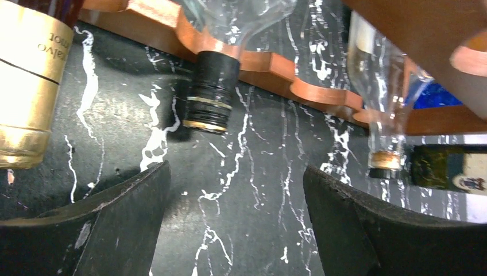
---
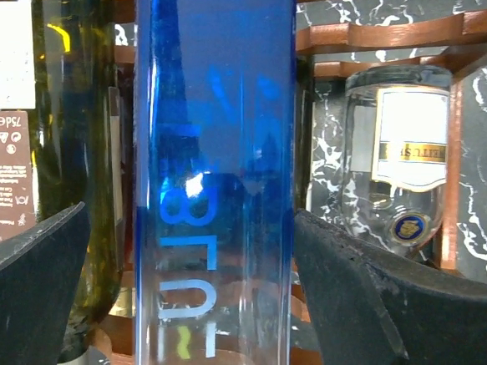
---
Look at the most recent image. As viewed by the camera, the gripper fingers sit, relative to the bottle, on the right.
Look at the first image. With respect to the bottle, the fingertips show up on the left side of the frame.
